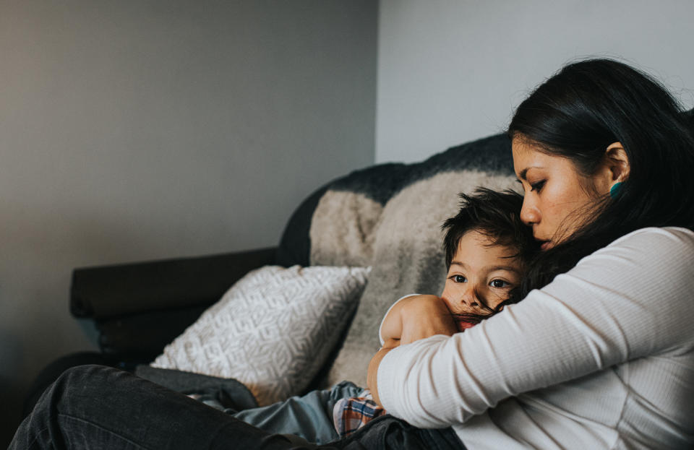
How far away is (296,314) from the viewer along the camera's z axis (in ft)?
4.88

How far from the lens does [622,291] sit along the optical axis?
59 centimetres

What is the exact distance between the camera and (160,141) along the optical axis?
2072 mm

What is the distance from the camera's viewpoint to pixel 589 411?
0.65 meters

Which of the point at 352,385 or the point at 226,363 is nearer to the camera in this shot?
the point at 352,385

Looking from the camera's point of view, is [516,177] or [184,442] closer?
[184,442]

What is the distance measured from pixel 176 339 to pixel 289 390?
0.47m

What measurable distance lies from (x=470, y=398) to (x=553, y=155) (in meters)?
0.38

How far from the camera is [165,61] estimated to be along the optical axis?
205cm

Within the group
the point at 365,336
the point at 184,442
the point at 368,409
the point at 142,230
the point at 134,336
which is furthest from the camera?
the point at 142,230

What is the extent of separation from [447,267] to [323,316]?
1.66 feet

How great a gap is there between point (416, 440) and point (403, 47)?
186 cm

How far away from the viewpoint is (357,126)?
248 centimetres

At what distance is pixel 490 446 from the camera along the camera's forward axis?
68 centimetres

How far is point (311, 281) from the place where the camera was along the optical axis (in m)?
1.58

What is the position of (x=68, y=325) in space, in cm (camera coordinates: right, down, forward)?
(-101, 37, 196)

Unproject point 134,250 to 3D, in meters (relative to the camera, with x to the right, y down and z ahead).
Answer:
(-0.81, 0.10, 2.05)

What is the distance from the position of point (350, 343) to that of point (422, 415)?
853mm

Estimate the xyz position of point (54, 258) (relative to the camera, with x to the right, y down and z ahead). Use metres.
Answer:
(-1.04, 0.12, 1.92)

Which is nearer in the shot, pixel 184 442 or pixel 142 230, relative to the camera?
pixel 184 442

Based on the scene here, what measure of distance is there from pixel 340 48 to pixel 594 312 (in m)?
2.05

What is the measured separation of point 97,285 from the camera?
1763mm

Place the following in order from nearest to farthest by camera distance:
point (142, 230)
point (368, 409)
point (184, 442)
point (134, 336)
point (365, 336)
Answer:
point (184, 442) → point (368, 409) → point (365, 336) → point (134, 336) → point (142, 230)
